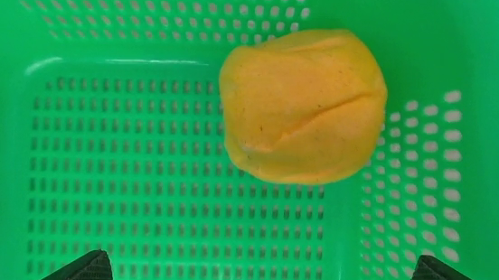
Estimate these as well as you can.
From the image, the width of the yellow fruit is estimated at 6.7 centimetres.
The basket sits 12.2 centimetres from the camera.
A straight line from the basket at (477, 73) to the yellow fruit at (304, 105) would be 6.1 centimetres long.
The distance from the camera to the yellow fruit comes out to 13.7 centimetres.
